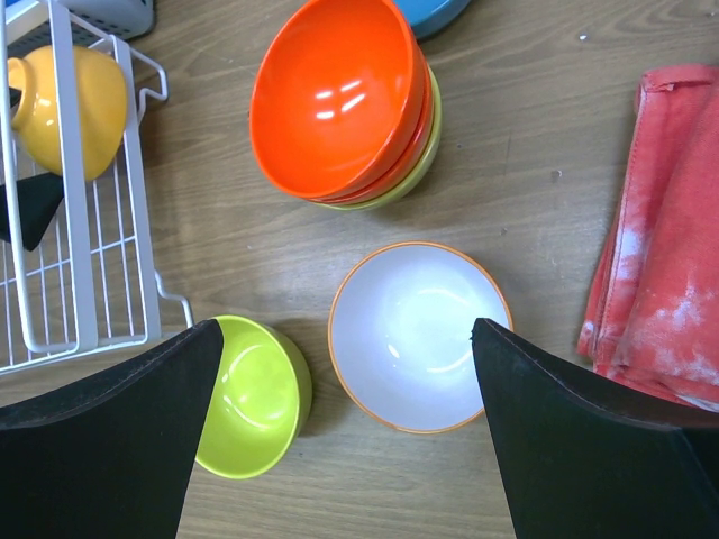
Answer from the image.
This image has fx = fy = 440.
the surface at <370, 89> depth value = 24.6cm
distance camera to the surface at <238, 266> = 37.3cm
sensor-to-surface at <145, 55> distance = 42.9cm
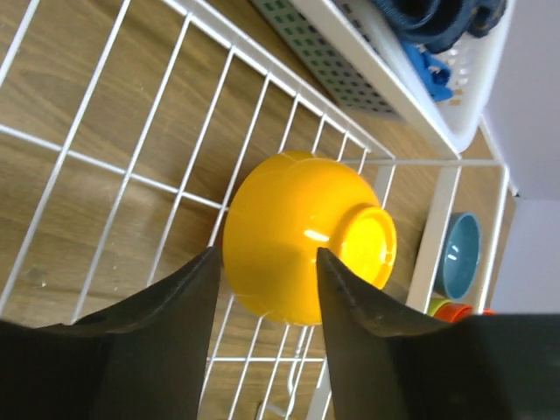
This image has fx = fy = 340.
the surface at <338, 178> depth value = 18.4cm
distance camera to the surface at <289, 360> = 30.1cm
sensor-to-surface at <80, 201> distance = 18.2cm
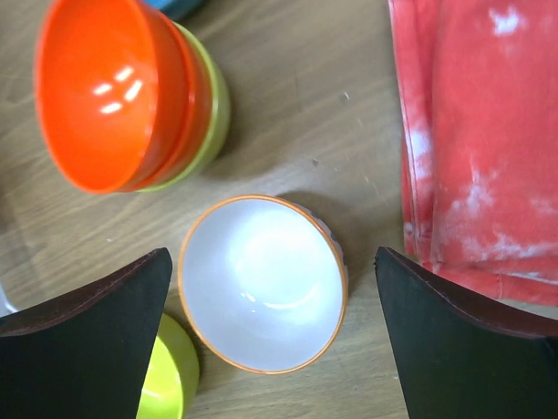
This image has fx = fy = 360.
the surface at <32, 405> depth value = 7.1cm
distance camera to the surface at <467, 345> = 7.3cm
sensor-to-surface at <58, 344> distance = 7.8cm
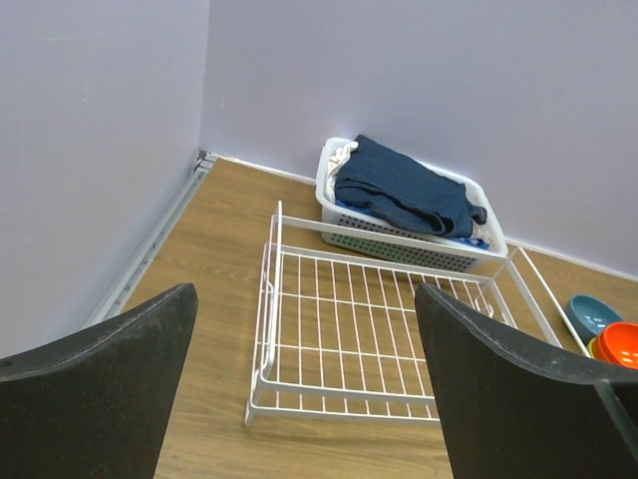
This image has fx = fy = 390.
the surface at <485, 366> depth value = 8.7cm
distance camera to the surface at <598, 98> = 72.0cm
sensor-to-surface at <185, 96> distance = 67.9cm
